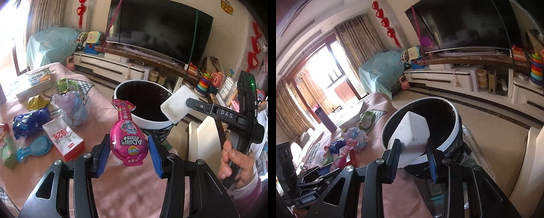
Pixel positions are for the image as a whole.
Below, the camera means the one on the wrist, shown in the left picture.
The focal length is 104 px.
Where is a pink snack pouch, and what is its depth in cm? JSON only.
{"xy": [128, 140], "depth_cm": 10.5}
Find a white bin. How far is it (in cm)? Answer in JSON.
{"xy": [150, 125], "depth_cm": 22.8}
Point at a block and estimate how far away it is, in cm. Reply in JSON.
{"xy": [178, 104], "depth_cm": 19.5}
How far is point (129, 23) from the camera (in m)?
0.92
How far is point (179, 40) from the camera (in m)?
0.81
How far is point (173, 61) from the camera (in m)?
1.00
